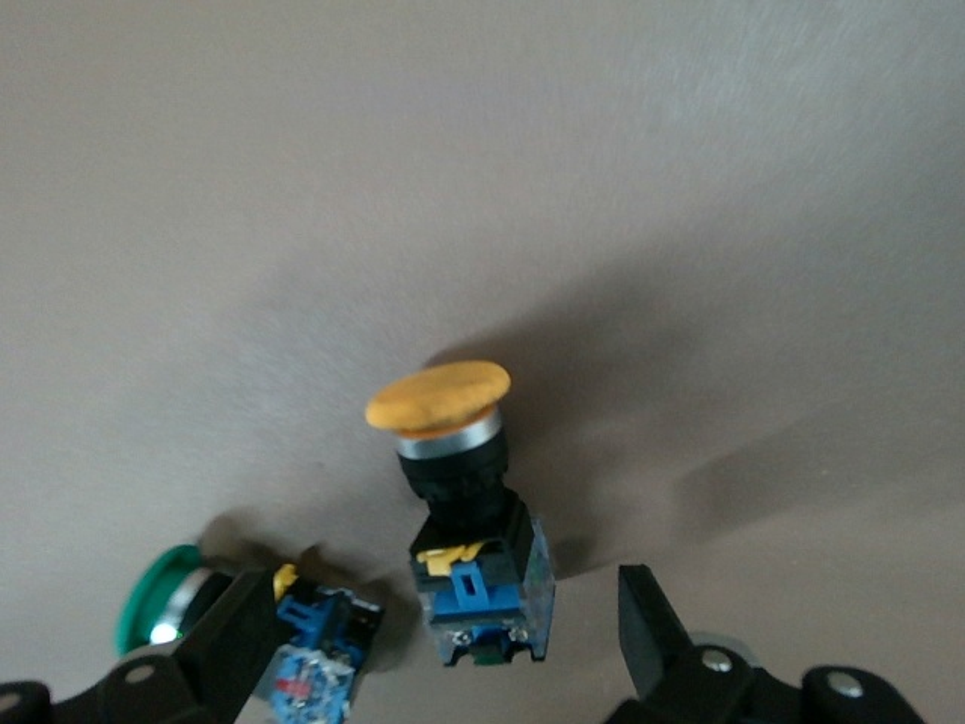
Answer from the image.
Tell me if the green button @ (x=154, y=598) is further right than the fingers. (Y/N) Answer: N
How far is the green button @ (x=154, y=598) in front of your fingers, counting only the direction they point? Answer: Close to 0.5 in.
